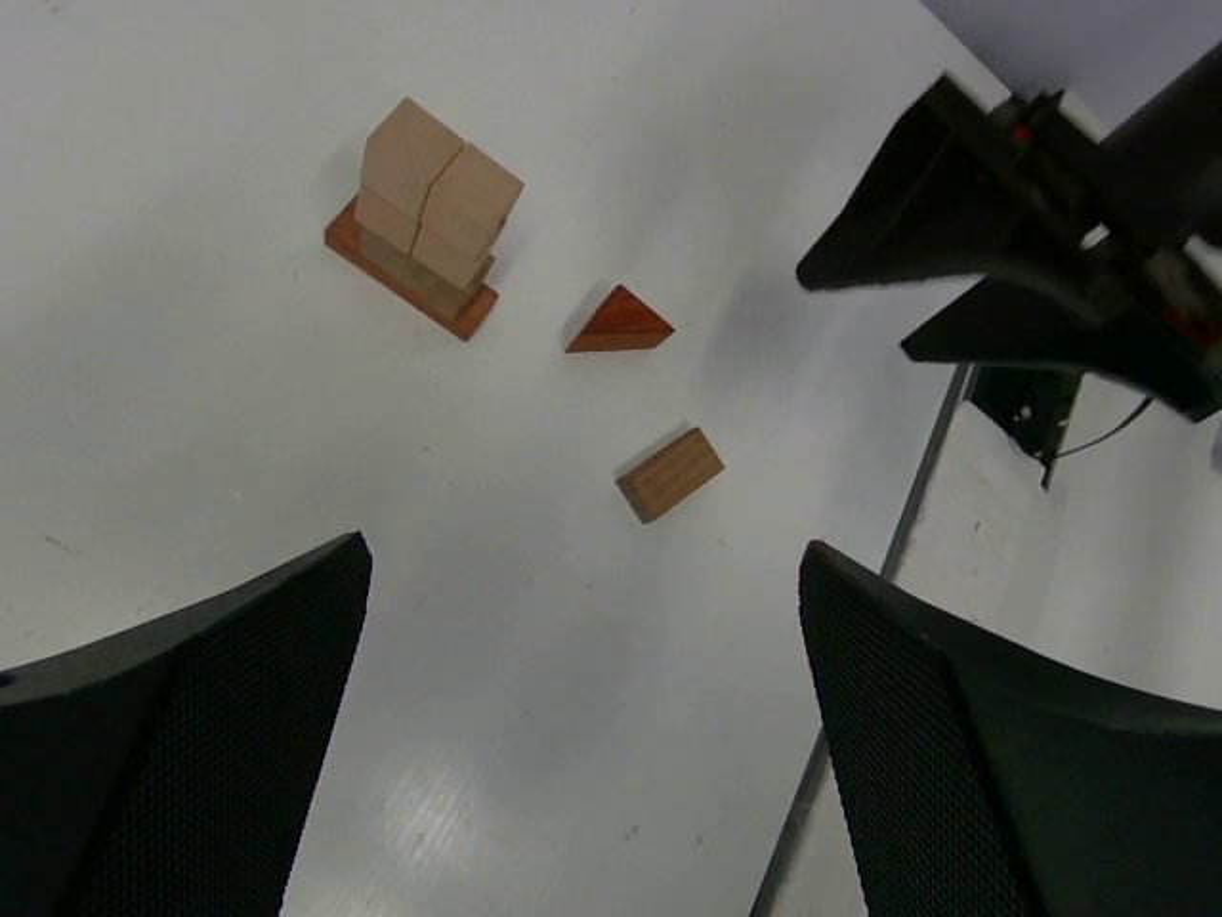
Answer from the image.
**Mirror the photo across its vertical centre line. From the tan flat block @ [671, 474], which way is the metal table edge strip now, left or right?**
left

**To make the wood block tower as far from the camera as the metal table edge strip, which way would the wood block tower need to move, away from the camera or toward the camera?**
away from the camera

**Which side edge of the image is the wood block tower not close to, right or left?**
right

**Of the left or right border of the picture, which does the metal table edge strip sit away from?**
left

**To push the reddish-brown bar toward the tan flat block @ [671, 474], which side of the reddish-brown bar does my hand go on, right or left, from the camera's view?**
left

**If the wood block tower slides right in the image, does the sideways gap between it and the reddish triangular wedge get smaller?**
yes

